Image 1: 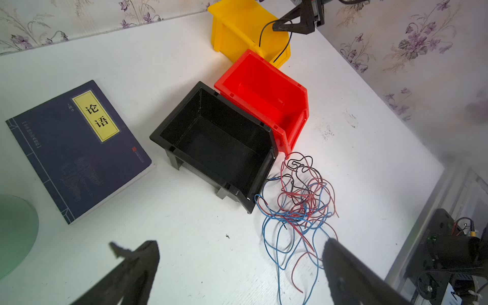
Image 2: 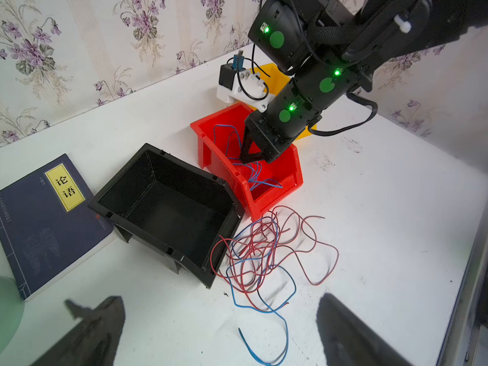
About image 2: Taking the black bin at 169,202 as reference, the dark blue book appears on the left side in the photo.
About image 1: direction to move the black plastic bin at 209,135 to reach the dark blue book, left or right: left
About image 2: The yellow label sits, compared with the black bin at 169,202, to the left in the photo.
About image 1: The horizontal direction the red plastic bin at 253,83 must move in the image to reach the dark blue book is left.
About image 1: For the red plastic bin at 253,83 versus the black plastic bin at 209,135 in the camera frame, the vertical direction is up.
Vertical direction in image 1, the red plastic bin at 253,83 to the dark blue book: down.
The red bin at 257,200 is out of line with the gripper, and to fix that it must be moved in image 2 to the left.
